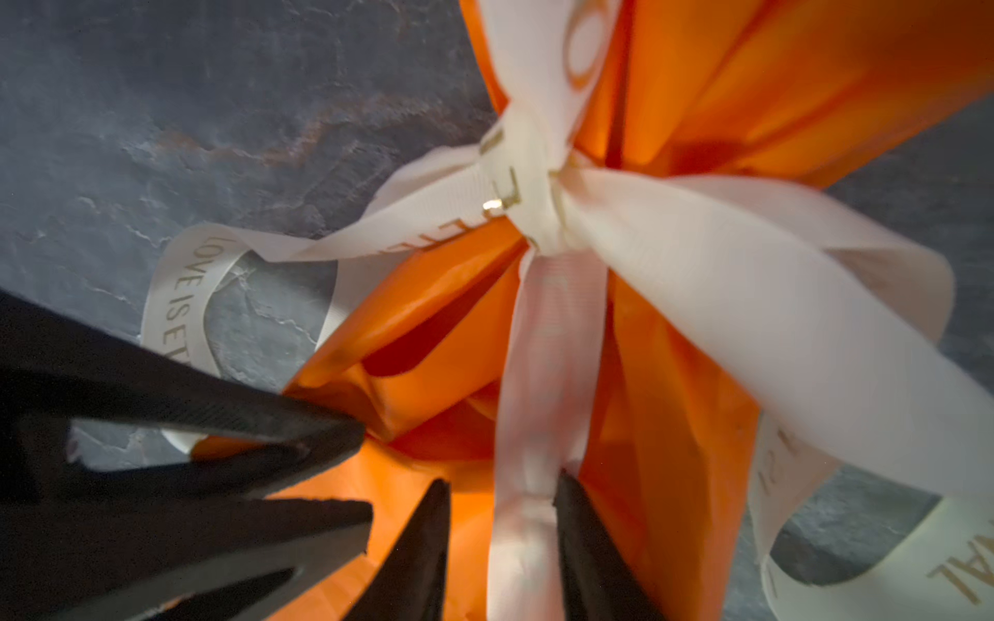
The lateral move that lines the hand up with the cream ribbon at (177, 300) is 14.4 centimetres left.
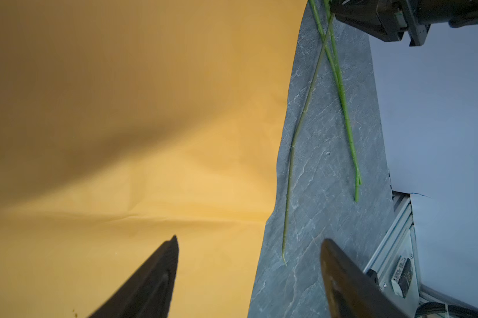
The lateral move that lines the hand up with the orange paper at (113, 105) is 9.3 centimetres left.
